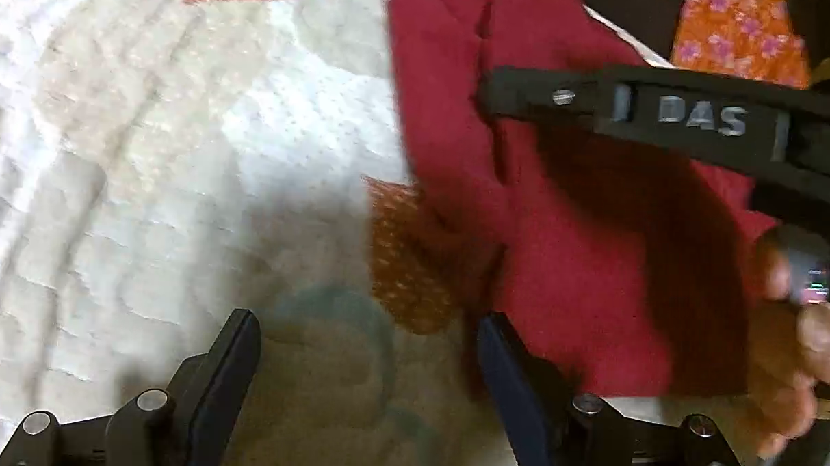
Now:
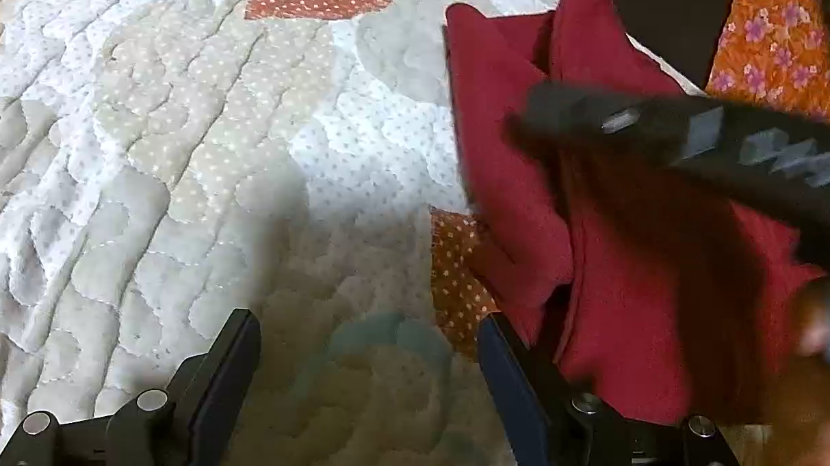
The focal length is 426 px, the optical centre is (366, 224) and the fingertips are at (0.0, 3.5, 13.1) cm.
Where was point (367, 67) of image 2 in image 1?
[302, 42]
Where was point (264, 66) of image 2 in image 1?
[200, 48]
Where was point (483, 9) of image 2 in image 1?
out of view
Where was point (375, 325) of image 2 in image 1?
[311, 298]
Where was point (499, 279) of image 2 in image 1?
[439, 248]
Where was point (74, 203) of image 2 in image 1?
[16, 191]
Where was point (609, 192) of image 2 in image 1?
[561, 158]
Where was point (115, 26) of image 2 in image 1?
[59, 20]
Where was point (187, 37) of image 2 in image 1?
[126, 25]
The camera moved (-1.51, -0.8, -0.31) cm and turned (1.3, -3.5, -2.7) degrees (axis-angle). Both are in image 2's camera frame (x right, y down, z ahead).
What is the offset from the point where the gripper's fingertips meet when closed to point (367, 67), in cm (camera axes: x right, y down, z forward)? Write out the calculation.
In image 1: (302, 42)
Lens distortion: too large to triangulate
Depth by eye ~ 20.5 cm
Right of the camera ~ 0.1 cm
Down from the camera ~ -8.0 cm
Offset = (right, down, depth) - fingertips = (0.1, -8.0, 20.5) - (0.0, 3.5, 13.1) = (0.1, -11.5, 7.4) cm
If I closed now, would that point be between the fingertips? no
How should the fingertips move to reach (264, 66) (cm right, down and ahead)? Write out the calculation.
In image 1: (200, 48)
Lens distortion: too large to triangulate
Depth by eye ~ 18.7 cm
Right of the camera ~ -4.8 cm
Down from the camera ~ -7.5 cm
Offset = (right, down, depth) - fingertips = (-4.8, -7.5, 18.7) - (0.0, 3.5, 13.1) = (-4.8, -11.0, 5.6) cm
If I closed now, would that point be between the fingertips? no
